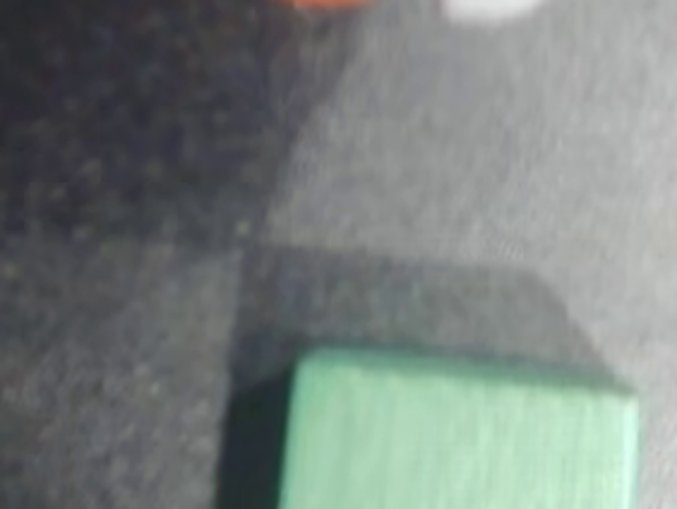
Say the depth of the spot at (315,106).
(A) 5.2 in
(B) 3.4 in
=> (B)
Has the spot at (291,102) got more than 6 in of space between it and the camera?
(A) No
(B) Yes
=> (A)
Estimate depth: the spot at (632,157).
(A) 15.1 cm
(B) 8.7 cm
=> (B)
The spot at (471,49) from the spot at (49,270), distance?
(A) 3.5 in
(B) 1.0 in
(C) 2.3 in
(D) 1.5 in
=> (B)
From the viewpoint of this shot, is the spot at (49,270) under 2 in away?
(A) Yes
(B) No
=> (B)
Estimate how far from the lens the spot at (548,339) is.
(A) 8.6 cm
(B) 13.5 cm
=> (A)
